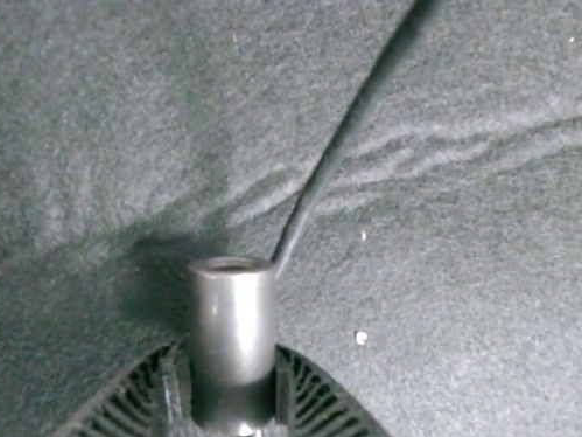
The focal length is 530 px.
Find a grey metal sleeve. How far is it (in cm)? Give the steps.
Position in the image: (231, 324)
Opposite edges: (189, 347), (274, 347)
Apparent size = 274 - 189 = 85 px
Actual size ≈ 1.9 cm
Depth = focal length × actual size / apparent size = 530 × 1.9 / 85 = 11.8 cm
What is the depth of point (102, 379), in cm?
14.3
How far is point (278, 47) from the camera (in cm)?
14.9
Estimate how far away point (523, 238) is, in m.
0.155
